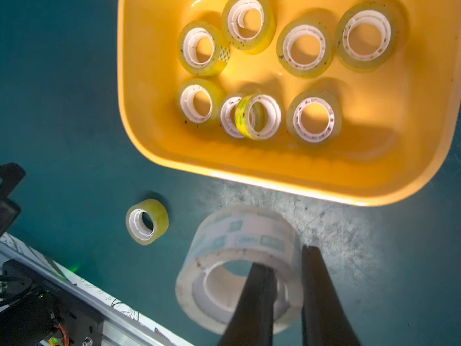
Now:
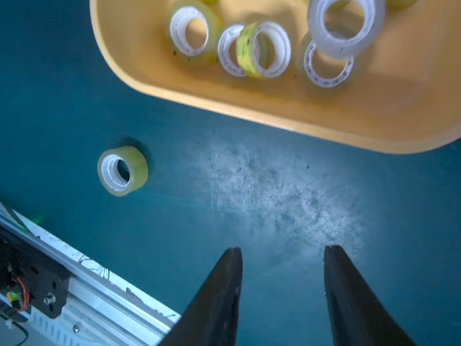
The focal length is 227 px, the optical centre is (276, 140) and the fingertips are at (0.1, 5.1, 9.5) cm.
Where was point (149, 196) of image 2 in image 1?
[170, 241]
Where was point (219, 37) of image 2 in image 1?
[221, 106]
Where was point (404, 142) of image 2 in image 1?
[381, 195]
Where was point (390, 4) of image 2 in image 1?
[358, 71]
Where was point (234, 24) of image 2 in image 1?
[233, 96]
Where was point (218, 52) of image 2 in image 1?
[221, 119]
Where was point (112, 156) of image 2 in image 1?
[138, 210]
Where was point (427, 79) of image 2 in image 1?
[399, 128]
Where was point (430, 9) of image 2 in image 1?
[393, 70]
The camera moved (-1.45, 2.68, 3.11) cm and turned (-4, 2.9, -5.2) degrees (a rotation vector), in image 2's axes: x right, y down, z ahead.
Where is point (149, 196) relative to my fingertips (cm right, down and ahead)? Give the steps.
In image 1: (170, 241)
Lens distortion: small, but non-square pixels can throw off triangulation
Depth ~ 24.2 cm
Right of the camera ~ -13.6 cm
Down from the camera ~ 5.6 cm
Offset = (right, down, depth) - fingertips = (-13.6, 5.6, 24.2) - (0.1, 5.1, 9.5) = (-13.7, 0.5, 14.7) cm
Between the fingers? no
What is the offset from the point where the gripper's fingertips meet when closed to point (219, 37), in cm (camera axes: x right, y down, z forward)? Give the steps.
In image 1: (221, 106)
Lens distortion: small, but non-square pixels can throw off triangulation
Depth ~ 18.3 cm
Right of the camera ~ -4.6 cm
Down from the camera ~ -7.7 cm
Offset = (right, down, depth) - fingertips = (-4.6, -7.7, 18.3) - (0.1, 5.1, 9.5) = (-4.7, -12.8, 8.8) cm
Between the fingers? no
